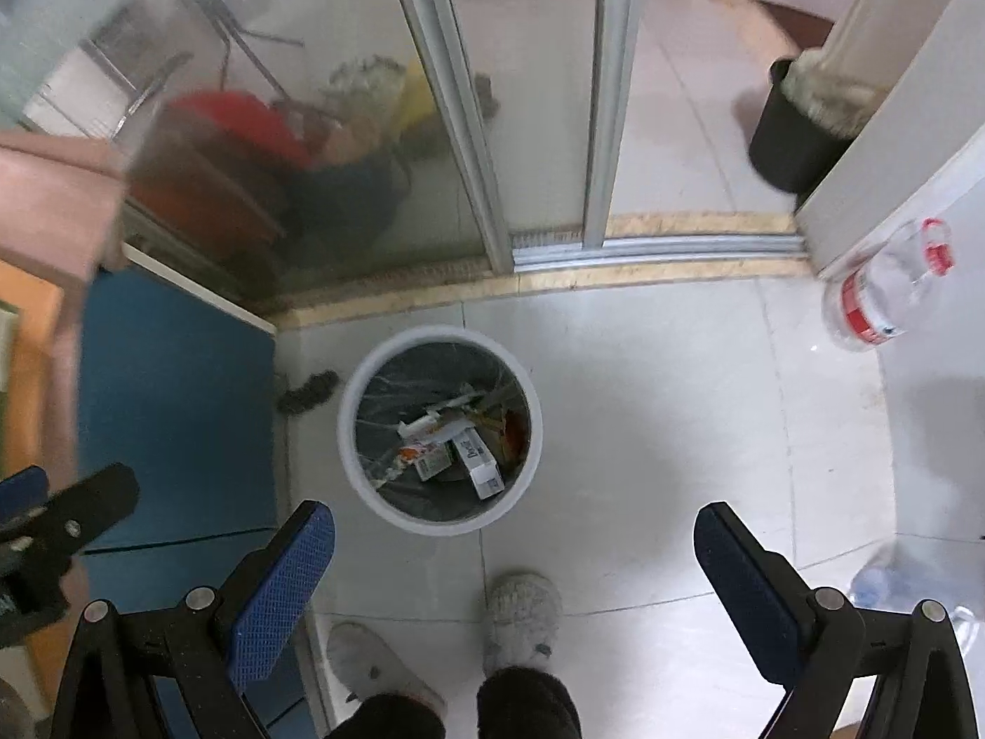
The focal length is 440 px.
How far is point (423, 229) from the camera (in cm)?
68.1
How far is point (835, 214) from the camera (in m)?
0.647
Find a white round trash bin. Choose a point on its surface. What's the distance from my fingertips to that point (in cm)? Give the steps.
Where the fingertips would meet: at (517, 500), depth ≈ 12.9 cm
White round trash bin: at (420, 368), depth ≈ 59.7 cm
Forward = object depth − fingertip depth = 59.7 − 12.9 = 46.8 cm
Right of the fingertips ≈ -13.2 cm
Down from the fingertips ≈ -5.3 cm
Total distance = √(forward² + right² + down²) = √(46.8² + (-13.2)² + (-5.3)²) = 48.9 cm
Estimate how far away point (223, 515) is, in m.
0.522
